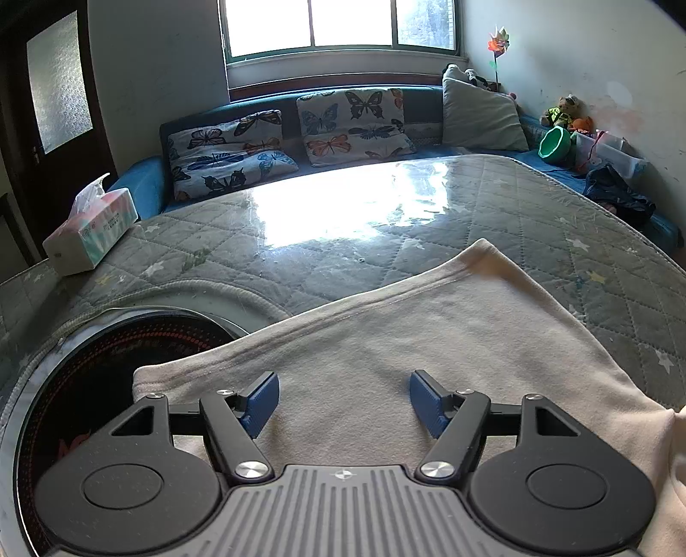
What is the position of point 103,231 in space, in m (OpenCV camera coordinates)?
(-0.299, -0.086, 0.303)

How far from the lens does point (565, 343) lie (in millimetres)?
170

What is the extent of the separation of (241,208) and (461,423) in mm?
362

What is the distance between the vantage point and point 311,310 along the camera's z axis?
0.215 metres

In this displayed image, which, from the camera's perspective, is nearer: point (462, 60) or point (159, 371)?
point (159, 371)

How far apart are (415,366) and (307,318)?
78mm

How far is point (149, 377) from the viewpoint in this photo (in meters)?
0.171

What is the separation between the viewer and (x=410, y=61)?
82.29 inches

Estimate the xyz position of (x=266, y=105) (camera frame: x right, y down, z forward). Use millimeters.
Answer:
(-418, -1048, 1433)

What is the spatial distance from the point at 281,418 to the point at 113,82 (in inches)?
80.97

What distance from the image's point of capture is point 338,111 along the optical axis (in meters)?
1.498

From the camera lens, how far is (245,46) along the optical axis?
1783 millimetres

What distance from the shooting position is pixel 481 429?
0.081 metres

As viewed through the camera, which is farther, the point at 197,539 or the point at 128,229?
the point at 128,229

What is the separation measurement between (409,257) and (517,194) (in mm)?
233

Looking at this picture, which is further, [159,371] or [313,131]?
[313,131]

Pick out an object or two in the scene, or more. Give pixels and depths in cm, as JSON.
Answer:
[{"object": "quilted table", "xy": [300, 240], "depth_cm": 29.7}]

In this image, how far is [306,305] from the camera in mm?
228
